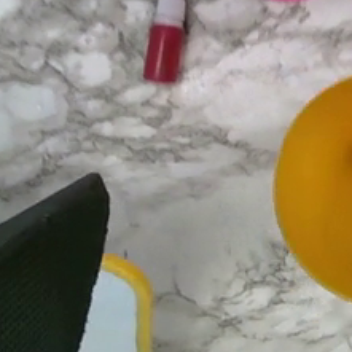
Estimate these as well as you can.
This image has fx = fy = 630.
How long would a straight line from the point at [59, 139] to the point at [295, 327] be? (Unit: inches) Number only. 7.4
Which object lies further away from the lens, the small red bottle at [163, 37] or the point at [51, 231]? small red bottle at [163, 37]
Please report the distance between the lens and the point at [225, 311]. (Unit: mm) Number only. 399
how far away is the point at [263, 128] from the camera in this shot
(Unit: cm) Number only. 37.9
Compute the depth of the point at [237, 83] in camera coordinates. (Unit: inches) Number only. 14.9
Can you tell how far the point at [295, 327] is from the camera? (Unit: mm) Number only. 392
